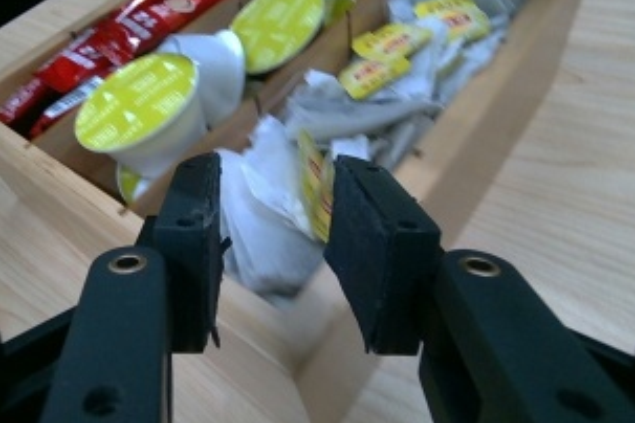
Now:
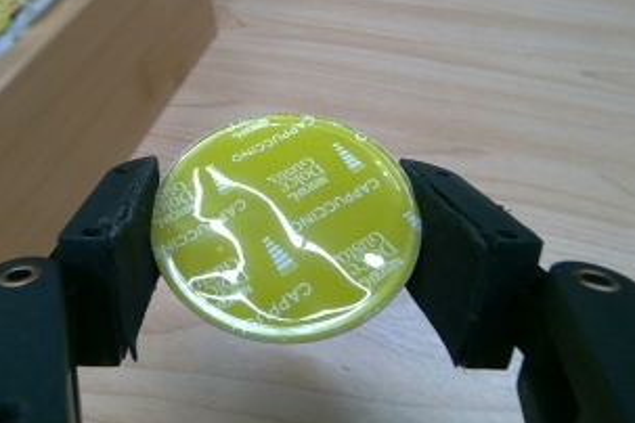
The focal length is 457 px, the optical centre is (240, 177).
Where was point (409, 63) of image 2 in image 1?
out of view
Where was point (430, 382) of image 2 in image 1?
out of view
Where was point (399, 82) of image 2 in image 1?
out of view
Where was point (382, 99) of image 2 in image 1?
out of view
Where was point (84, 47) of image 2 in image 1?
[506, 97]
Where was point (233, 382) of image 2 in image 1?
out of view
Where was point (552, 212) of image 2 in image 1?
out of view
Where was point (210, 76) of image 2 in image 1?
[552, 132]
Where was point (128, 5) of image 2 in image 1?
[533, 58]
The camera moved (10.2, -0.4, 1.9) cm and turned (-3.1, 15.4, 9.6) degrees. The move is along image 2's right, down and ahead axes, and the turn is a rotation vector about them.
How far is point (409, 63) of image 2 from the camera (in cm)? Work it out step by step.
Same point in image 1: out of view, so can't triangulate
Depth by eye ~ 23.2 cm
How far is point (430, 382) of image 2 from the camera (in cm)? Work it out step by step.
Same point in image 1: out of view, so can't triangulate
Depth by eye ~ 14.3 cm
